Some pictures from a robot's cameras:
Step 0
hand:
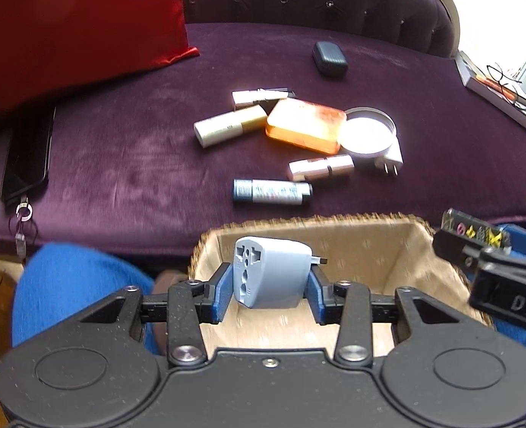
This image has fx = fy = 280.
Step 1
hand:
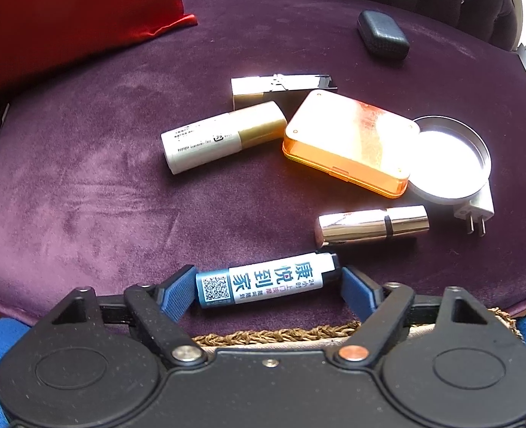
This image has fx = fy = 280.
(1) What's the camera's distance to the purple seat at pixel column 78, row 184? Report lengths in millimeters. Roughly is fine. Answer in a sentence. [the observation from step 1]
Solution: By my estimate, the purple seat at pixel column 78, row 184 is 170 mm from the camera.
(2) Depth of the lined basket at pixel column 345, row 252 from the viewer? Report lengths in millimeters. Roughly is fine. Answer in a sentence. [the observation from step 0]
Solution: The camera's distance to the lined basket at pixel column 345, row 252 comes out to 271 mm.
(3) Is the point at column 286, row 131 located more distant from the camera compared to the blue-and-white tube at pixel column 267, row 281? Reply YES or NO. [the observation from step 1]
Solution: YES
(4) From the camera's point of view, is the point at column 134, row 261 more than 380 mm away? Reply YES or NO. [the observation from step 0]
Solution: NO
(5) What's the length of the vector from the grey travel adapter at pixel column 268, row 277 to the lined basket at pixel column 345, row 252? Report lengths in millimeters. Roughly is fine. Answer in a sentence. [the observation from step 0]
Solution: The 3D distance between the grey travel adapter at pixel column 268, row 277 and the lined basket at pixel column 345, row 252 comes to 164 mm.
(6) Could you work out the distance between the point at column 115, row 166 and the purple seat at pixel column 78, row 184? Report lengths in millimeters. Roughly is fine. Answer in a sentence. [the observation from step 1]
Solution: A string stretched from the point at column 115, row 166 to the purple seat at pixel column 78, row 184 would measure 31 mm.
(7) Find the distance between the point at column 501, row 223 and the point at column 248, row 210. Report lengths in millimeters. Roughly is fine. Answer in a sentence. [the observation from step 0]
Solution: As the crow flies, the point at column 501, row 223 to the point at column 248, row 210 is 362 mm.
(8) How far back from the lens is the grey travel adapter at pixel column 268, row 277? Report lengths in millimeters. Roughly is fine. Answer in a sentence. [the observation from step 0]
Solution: The z-distance from the camera to the grey travel adapter at pixel column 268, row 277 is 127 mm.
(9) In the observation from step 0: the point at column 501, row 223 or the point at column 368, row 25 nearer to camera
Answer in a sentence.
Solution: Between the point at column 368, row 25 and the point at column 501, row 223, the nearer to the camera turns out to be the point at column 501, row 223.
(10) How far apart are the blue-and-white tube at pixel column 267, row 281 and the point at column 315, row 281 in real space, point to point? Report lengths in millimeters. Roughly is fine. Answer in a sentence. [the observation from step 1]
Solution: The distance of the blue-and-white tube at pixel column 267, row 281 from the point at column 315, row 281 is about 25 mm.
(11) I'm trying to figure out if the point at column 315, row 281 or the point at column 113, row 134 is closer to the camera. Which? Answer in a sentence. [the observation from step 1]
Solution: Comparing the point at column 315, row 281 and the point at column 113, row 134, the smaller distance from the camera belongs to the point at column 315, row 281.
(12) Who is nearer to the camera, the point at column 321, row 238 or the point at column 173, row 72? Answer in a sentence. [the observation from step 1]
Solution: Measured from the camera, the closer of the point at column 321, row 238 and the point at column 173, row 72 is the point at column 321, row 238.
